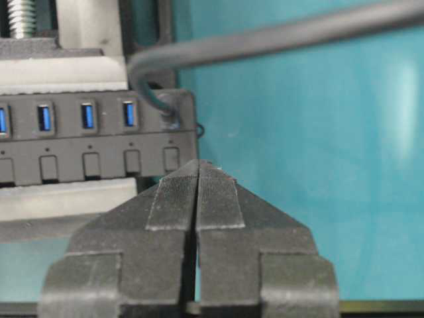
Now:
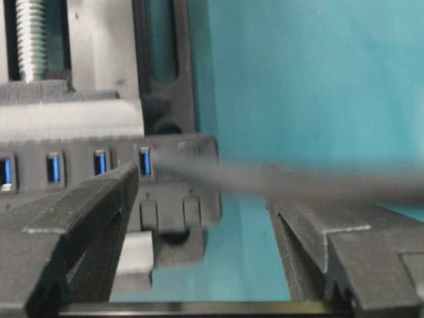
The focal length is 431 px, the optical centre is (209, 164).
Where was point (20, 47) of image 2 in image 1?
[10, 6]
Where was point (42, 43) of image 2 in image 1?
[31, 3]
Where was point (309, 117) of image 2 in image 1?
[282, 78]
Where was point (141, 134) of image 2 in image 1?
[125, 88]
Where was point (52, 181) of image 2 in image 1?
[43, 130]
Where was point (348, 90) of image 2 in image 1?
[319, 53]
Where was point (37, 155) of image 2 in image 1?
[29, 106]
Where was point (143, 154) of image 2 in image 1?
[126, 107]
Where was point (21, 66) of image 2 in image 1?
[11, 24]
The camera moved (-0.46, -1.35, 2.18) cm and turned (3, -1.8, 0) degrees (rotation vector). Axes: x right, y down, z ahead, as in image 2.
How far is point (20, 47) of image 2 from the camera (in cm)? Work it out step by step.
Same point in image 1: (10, 6)
Lens distortion: small
Corrected for the turn = (10, 6) rotated by (-3, 1.8, 0) degrees = (29, 33)
Shift in y = 33 − 47 = -14 px
Pixels from centre = 33 − 164 = -131 px
Depth = (focal length × move down − pixels from centre × move ahead) / shift = (431 × (-1.35) − (-131) × 2.18) / (-14) = (-581.85 − (-285.58)) / (-14) = -296.27 / (-14) = 21.2 cm
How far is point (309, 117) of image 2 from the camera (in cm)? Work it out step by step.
Same point in image 1: (282, 78)
Lens distortion: small
Corrected for the turn = (282, 78) rotated by (-3, 1.8, 0) degrees = (295, 101)
Shift in y = 101 − 117 = -16 px
Pixels from centre = 101 − 164 = -63 px
Depth = (focal length × move down − pixels from centre × move ahead) / shift = (431 × (-1.35) − (-63) × 2.18) / (-16) = (-581.85 − (-137.34)) / (-16) = -444.51 / (-16) = 27.8 cm
